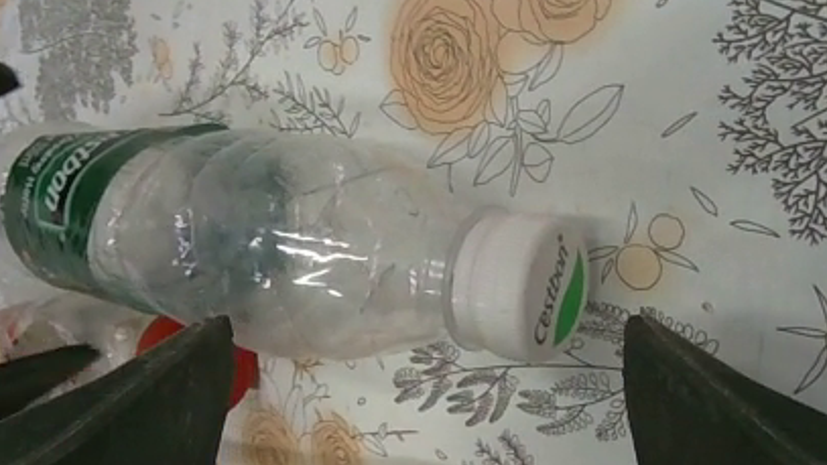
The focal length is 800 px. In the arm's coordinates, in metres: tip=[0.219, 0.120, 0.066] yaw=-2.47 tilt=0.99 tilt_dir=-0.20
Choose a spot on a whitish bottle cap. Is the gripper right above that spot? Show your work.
Whitish bottle cap: pixel (521, 271)
Spot straight below the gripper: (499, 314)
Error right in the picture ≈ 0.003 m
Error up in the picture ≈ 0.009 m
Picture right, in the arm's axes = (cos(yaw), sin(yaw)) = (cos(-2.47), sin(-2.47)) = (-0.783, -0.622)
Picture up, in the arm's axes = (-sin(yaw), cos(yaw)) = (0.622, -0.783)
Move = error right × picture right + error up × picture up = 0.003 × (-0.783, -0.622) + 0.009 × (0.622, -0.783) = (0.003, -0.009) m
New position = tip + move = (0.219, 0.120) + (0.003, -0.009) = (0.222, 0.111) m
Distance to move = √(0.003² + (-0.009)²) = 0.009 m
Lined up (within 0.02 m)? 0.009 < 0.02, so yes
